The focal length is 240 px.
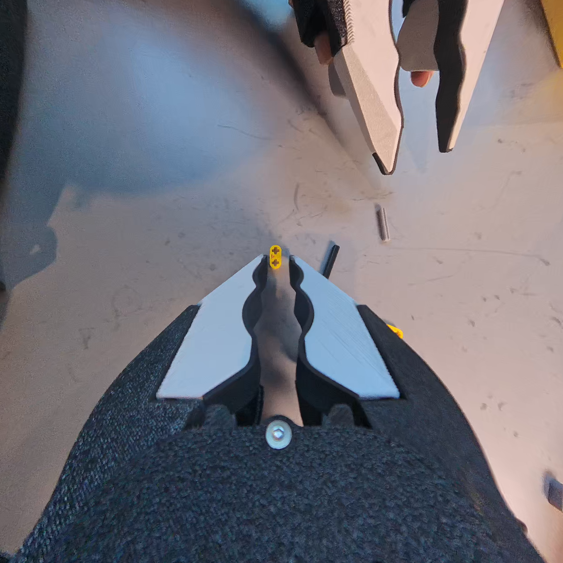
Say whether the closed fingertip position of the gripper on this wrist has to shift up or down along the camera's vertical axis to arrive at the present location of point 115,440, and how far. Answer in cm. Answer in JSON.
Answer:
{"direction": "down", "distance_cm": 5.1}

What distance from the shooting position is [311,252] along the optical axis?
0.161m

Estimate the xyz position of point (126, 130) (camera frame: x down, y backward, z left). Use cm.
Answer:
(-10.3, -16.1, 10.5)

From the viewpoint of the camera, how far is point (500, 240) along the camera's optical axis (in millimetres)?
173

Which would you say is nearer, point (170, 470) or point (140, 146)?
point (170, 470)

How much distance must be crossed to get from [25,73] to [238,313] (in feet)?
0.751

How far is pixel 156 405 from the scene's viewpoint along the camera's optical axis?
0.061 m

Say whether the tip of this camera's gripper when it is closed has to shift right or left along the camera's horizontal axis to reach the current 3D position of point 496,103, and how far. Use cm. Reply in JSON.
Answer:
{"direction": "right", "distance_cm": 17.1}

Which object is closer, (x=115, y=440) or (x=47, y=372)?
(x=115, y=440)

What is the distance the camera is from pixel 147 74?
0.167m

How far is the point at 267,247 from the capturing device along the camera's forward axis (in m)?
0.158

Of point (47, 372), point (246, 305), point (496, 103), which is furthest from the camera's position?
point (496, 103)

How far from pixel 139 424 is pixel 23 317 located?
14.6 centimetres

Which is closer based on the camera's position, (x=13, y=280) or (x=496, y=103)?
(x=13, y=280)

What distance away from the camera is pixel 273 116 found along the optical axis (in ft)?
0.560

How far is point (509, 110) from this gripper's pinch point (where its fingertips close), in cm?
22.1

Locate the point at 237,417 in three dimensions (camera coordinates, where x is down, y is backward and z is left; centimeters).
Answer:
(8.2, -14.3, 2.6)

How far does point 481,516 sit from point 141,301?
16.5 cm

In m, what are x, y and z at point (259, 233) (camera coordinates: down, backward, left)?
(-0.032, -0.159, 0.015)

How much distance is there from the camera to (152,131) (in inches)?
6.38

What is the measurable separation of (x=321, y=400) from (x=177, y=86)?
0.712ft

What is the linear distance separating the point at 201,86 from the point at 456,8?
0.151 m

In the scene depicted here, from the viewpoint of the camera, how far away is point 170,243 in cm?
15.4

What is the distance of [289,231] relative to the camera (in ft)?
0.529

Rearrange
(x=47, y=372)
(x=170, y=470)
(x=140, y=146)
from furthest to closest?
(x=140, y=146) → (x=47, y=372) → (x=170, y=470)

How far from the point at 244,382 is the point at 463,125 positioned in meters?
0.242

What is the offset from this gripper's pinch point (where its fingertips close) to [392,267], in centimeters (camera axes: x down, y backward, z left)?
(0.5, -1.1, -7.7)
